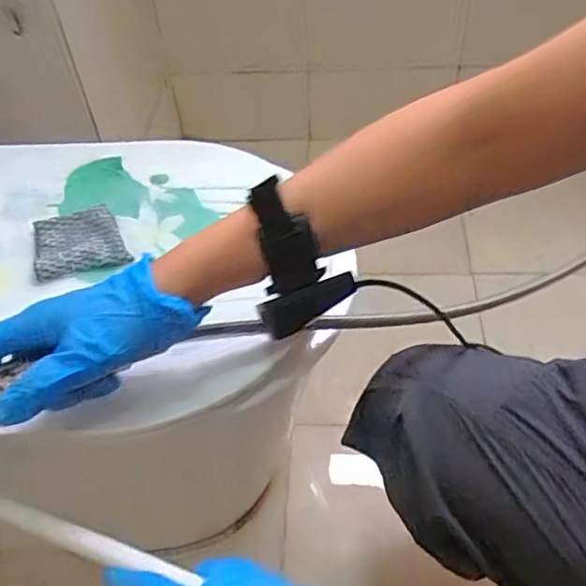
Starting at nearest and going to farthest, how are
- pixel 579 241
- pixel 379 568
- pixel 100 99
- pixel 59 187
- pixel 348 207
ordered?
pixel 348 207
pixel 59 187
pixel 379 568
pixel 579 241
pixel 100 99

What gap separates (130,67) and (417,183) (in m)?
1.011

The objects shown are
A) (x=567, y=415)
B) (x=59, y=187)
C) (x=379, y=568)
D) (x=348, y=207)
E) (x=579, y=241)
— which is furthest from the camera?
(x=579, y=241)

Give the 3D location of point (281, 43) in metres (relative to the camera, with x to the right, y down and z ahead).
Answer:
(-0.026, -0.552, 1.333)

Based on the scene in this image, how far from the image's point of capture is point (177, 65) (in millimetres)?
1284

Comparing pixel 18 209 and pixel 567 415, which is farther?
pixel 18 209

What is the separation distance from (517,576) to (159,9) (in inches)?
42.82

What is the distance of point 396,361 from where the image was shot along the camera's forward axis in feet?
1.981

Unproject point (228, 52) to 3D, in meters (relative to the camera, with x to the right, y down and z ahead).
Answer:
(-0.140, -0.524, 1.314)

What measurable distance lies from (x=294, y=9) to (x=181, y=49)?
252mm

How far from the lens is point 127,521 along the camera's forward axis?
2.510ft

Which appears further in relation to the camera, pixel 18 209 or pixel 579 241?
pixel 579 241

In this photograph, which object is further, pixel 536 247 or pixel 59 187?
pixel 536 247

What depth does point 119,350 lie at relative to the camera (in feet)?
1.236

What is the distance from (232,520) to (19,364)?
0.496m

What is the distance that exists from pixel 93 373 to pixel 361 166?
0.217 meters

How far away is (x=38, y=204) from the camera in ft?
2.044

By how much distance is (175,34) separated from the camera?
3.944ft

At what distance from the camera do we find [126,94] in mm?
1287

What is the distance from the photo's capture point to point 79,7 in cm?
102.3

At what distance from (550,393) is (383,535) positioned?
15.20 inches

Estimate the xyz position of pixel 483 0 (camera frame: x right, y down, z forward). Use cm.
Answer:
(40.8, -62.7, 129.0)

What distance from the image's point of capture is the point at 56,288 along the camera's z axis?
1.788ft
